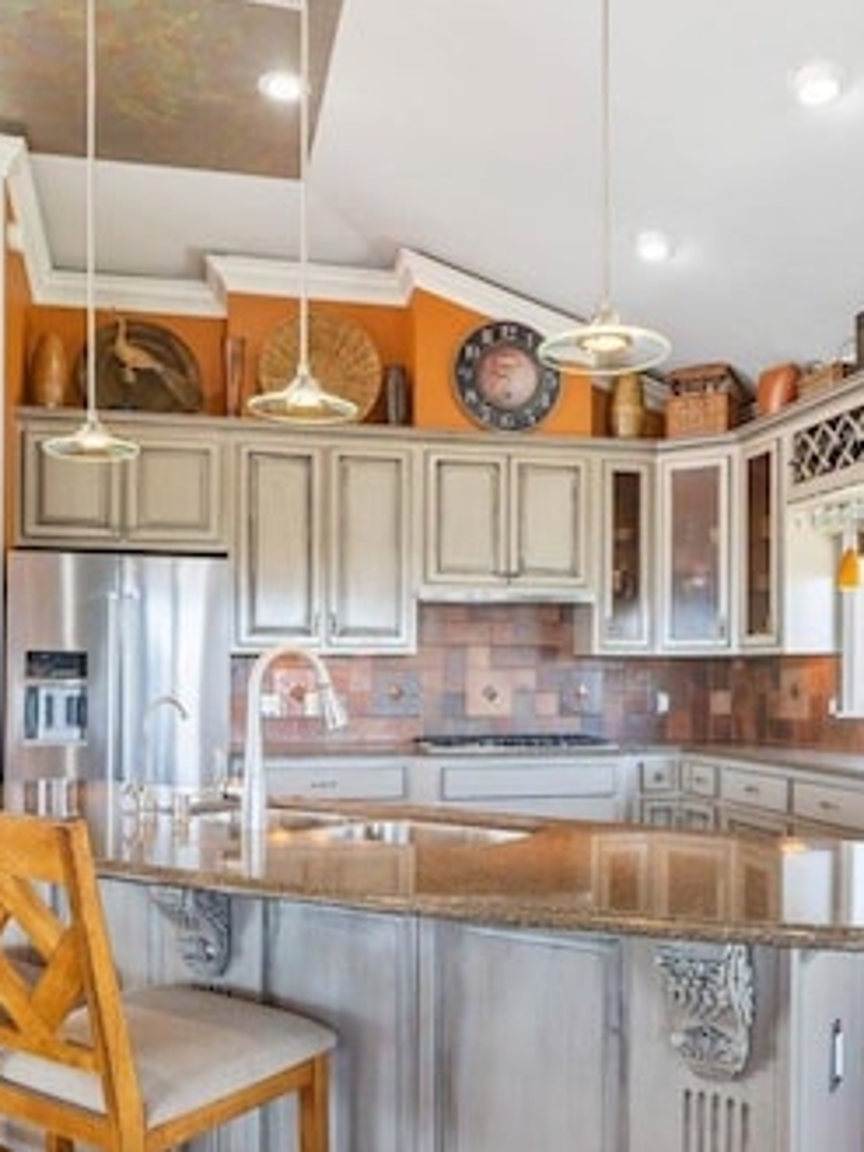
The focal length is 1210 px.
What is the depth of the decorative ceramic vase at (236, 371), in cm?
525.0
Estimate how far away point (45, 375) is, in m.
4.934
